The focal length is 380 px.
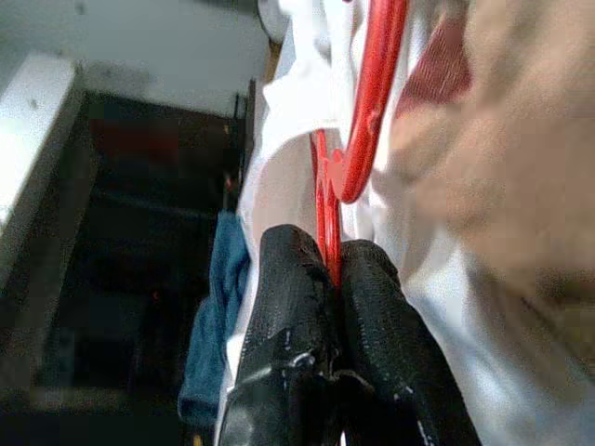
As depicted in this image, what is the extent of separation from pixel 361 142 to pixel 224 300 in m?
0.687

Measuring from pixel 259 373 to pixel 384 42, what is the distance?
0.053 metres

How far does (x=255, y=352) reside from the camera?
0.196ft

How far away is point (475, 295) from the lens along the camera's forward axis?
10.1cm

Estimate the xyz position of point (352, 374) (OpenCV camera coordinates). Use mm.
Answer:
(9, 25, 59)

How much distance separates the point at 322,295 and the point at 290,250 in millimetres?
15

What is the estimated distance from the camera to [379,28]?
0.054m

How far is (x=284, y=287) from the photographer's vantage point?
0.222ft

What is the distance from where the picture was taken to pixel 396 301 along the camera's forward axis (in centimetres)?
6.8

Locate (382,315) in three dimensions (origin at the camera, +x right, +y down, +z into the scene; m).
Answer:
(0.014, 0.017, 0.065)

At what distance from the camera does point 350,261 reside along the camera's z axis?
3.21 inches

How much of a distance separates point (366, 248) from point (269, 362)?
0.126 feet

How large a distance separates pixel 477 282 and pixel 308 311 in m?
0.060

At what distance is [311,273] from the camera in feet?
0.232

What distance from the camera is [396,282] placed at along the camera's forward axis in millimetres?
80

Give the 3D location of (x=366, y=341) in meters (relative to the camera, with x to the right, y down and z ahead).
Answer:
(0.011, 0.021, 0.062)

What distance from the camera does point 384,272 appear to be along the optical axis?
7.7 cm
